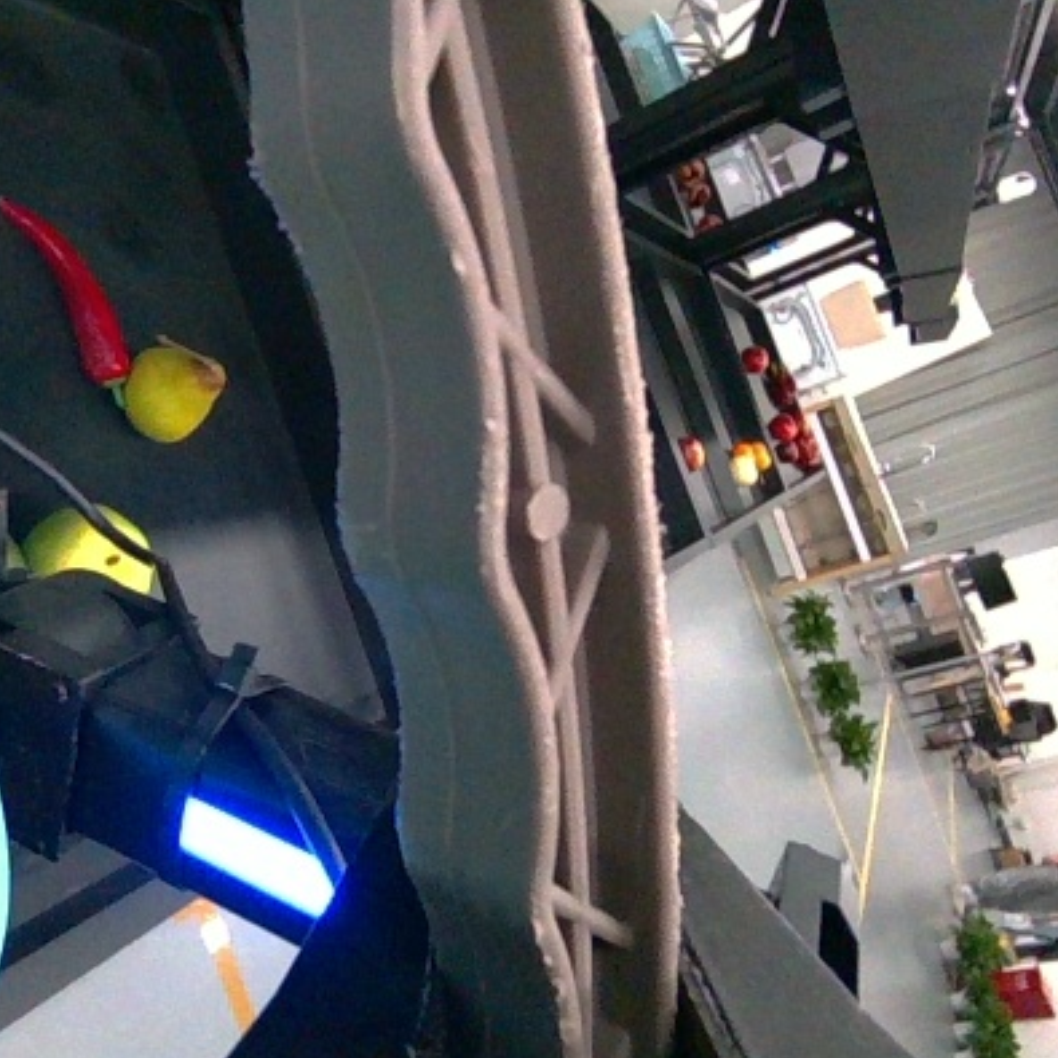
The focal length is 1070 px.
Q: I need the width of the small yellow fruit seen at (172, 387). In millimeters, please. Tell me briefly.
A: 62 millimeters, roughly.
